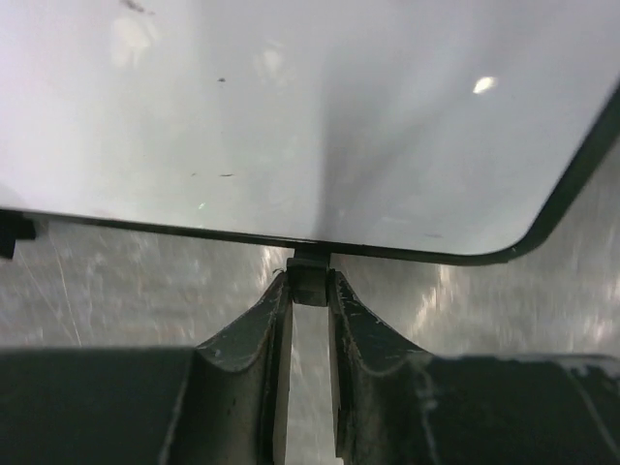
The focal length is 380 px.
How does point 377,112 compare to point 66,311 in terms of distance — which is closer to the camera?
point 377,112

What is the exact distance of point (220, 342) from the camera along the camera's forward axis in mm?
86

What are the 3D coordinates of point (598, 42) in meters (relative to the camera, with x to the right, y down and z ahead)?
(0.083, -0.057, 0.111)

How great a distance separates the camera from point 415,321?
0.518ft

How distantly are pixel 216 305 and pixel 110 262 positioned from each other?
2.25 inches

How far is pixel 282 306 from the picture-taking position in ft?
0.382

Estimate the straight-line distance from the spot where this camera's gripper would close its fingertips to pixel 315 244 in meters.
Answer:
0.018

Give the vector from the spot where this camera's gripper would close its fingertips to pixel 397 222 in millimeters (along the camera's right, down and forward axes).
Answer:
(35, -24, 1)

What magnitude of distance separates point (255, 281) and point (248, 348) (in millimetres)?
87

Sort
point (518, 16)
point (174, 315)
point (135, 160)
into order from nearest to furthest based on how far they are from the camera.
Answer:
point (518, 16) < point (135, 160) < point (174, 315)

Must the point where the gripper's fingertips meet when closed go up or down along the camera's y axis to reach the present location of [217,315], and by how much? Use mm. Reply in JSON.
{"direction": "down", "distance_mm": 19}

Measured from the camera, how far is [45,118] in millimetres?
153

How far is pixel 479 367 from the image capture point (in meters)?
0.034

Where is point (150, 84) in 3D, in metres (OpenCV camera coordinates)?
(-0.062, -0.056, 0.141)

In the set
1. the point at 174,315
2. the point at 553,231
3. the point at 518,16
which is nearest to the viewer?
the point at 518,16

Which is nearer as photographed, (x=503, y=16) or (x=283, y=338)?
(x=283, y=338)

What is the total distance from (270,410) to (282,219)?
0.318 feet

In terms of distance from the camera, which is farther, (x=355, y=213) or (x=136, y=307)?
(x=136, y=307)

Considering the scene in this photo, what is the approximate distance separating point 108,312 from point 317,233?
122 millimetres

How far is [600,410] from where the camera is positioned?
0.032m

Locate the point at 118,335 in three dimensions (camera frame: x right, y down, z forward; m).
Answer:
(-0.104, 0.054, 0.199)

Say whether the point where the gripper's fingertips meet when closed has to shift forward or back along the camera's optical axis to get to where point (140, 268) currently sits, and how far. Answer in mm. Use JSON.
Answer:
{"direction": "forward", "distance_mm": 32}

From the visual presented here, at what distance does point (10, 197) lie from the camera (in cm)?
17.8

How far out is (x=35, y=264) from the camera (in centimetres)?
19.6

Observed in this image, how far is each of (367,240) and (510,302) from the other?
2.36 inches

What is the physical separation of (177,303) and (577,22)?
0.612 feet

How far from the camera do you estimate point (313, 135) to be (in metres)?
0.140
